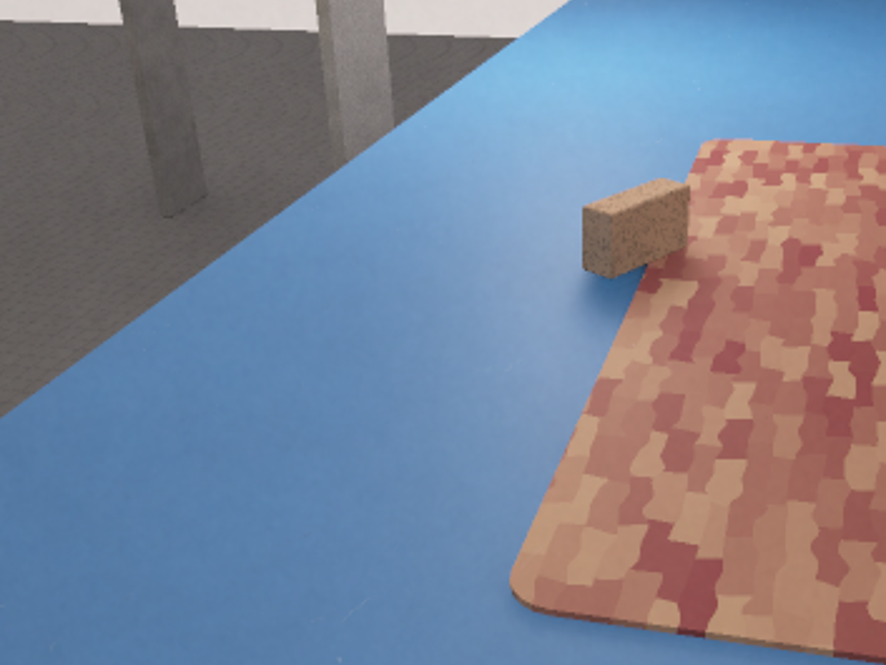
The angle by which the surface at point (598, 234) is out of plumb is 0°.
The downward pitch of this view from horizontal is 25°.
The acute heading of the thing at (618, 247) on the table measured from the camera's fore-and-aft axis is 51°.
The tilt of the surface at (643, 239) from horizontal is 90°.
